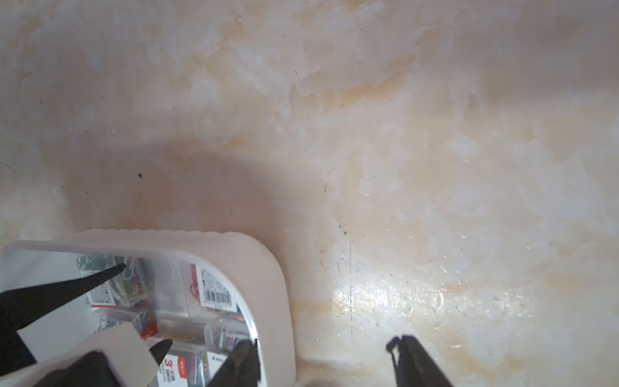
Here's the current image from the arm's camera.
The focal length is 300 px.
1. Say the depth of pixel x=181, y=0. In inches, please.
8.8 in
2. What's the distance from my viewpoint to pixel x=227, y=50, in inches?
8.6 in
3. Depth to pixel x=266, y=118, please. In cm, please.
21.7 cm
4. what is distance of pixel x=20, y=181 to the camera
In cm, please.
33.1 cm
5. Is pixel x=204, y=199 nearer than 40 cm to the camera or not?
yes
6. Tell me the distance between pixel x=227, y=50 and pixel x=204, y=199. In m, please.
0.108 m
